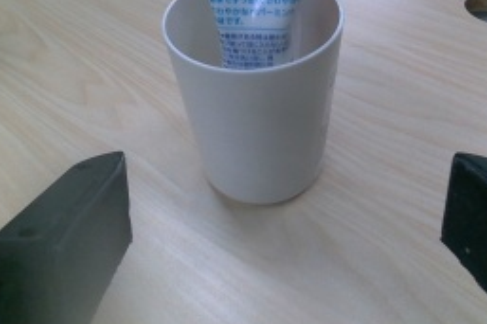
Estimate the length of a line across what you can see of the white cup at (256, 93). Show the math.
True size ≈ 6.3 cm
Edges: (182, 93), (330, 93)
Apparent size = 330 − 182 = 148 px
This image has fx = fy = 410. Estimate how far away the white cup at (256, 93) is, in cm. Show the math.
Depth = focal length × true size / apparent size = 410 × 6.3 / 148 = 17.5 cm
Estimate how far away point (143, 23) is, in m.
0.352
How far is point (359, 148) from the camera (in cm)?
24.6
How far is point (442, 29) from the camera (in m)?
0.318
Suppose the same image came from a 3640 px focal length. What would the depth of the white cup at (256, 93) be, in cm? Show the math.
Depth = focal length × true size / apparent size = 3640 × 6.3 / 148 = 154.9 cm
